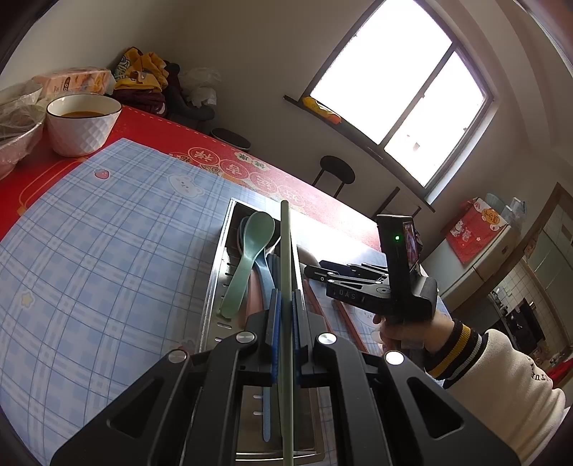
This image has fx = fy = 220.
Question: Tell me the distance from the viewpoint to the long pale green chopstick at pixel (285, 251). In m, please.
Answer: 0.128 meters

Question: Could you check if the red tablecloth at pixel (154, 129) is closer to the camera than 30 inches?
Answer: yes

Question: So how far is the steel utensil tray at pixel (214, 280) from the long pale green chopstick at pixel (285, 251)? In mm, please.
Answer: 80 millimeters

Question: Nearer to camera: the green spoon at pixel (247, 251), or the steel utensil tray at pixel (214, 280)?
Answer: the steel utensil tray

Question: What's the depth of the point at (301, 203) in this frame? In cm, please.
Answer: 51.0 centimeters

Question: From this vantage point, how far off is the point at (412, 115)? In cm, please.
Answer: 128.1 centimeters

